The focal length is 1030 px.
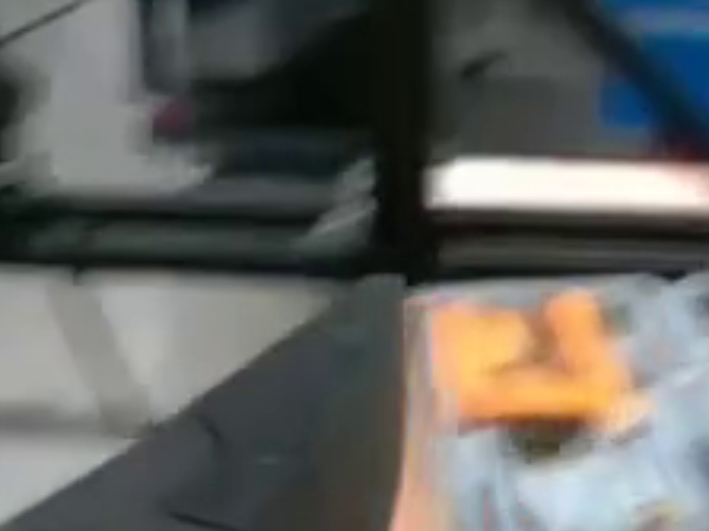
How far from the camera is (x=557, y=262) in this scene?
0.535 m

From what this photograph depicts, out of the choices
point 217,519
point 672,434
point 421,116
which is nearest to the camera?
point 217,519

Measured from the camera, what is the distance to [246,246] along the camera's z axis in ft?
1.859

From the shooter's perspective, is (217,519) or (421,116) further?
(421,116)

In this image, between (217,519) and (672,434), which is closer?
(217,519)

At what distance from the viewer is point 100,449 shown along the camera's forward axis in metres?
1.661

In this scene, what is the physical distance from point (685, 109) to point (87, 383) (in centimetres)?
149.0

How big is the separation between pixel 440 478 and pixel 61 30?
3.626 metres

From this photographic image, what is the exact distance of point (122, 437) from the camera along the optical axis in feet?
5.541

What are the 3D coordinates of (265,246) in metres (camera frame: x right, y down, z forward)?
(-0.045, -0.011, 0.563)

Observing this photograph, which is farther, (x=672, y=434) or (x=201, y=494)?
(x=672, y=434)

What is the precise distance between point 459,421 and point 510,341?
65mm

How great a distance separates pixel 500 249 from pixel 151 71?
2079 millimetres

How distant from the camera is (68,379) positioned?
72.47 inches

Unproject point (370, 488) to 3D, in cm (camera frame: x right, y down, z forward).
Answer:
(0.2, 1.9, 9.0)

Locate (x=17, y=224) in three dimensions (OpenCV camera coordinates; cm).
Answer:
(-18.0, -2.5, 59.3)

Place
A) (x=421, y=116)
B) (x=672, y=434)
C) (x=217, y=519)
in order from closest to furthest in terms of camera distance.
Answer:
1. (x=217, y=519)
2. (x=672, y=434)
3. (x=421, y=116)

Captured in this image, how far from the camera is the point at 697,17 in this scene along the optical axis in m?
1.878

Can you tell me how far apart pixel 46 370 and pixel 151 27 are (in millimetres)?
935

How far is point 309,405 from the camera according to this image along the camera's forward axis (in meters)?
0.078

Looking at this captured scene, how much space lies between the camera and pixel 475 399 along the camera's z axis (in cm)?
42.0

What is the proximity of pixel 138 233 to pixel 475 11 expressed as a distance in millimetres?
2528

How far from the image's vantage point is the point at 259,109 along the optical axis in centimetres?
254.7
